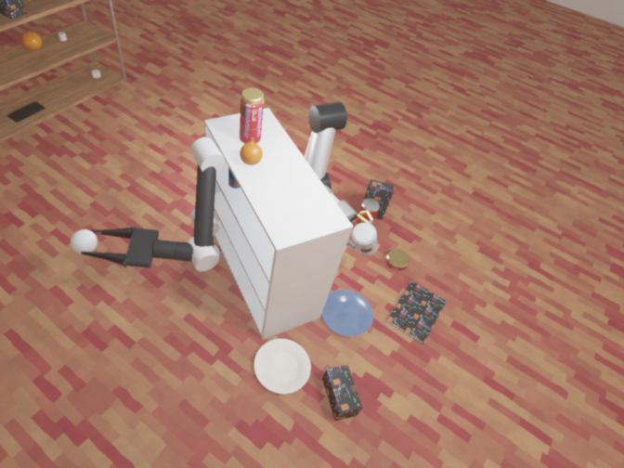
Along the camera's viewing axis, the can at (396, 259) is 1.6m out.
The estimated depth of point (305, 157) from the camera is 1.6m.
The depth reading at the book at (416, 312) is 1.5m.
